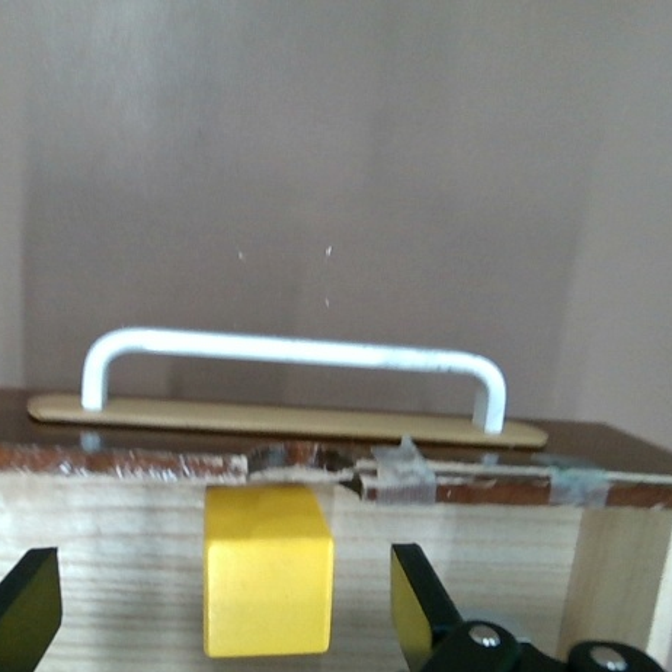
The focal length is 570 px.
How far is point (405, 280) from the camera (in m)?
0.36
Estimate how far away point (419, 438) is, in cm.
21.2
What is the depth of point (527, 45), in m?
0.33
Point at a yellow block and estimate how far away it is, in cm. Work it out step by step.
Pixel: (266, 534)
Endpoints: (269, 486), (269, 655)
Span in pixels = 655 - 486 = 169 px
True span ~ 6.6 cm
Depth = focal length * true span / span in pixels = 570 * 6.6 / 169 = 22.3 cm
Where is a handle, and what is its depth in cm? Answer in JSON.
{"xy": [134, 341], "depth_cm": 20.7}
